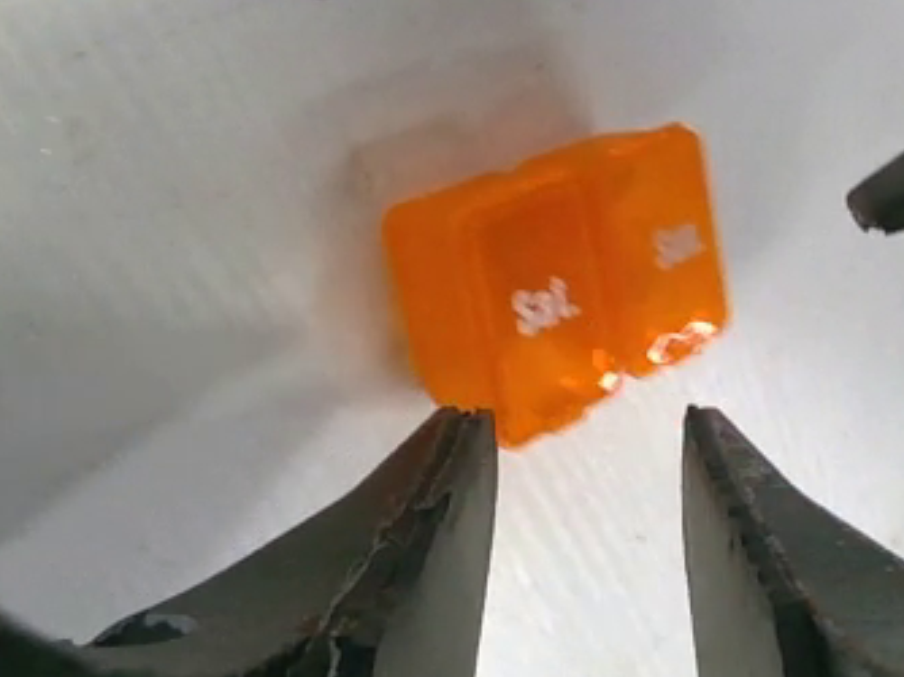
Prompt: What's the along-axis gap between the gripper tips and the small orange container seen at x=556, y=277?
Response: 2.7 cm.

